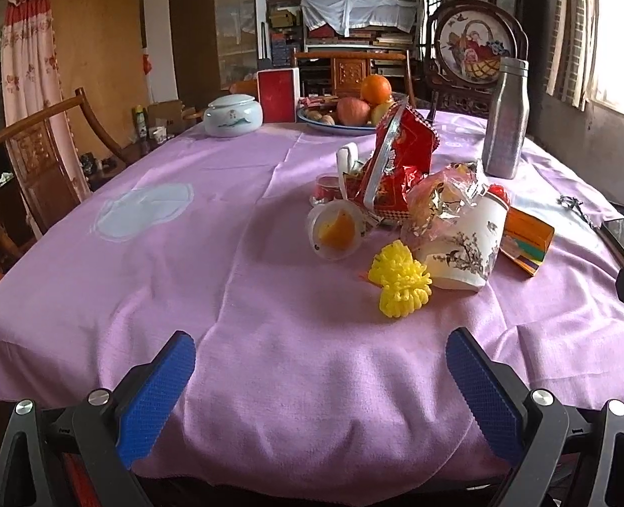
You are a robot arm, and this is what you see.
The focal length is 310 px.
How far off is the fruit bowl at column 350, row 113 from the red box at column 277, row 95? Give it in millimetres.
202
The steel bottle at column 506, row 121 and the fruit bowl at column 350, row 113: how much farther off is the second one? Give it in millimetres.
230
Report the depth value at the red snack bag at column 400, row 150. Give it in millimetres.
259
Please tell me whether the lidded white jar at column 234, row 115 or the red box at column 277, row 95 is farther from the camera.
red box
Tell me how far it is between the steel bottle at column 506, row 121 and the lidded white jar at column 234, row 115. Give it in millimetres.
529
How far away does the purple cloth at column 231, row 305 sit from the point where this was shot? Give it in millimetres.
237
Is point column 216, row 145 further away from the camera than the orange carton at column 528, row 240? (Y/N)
Y
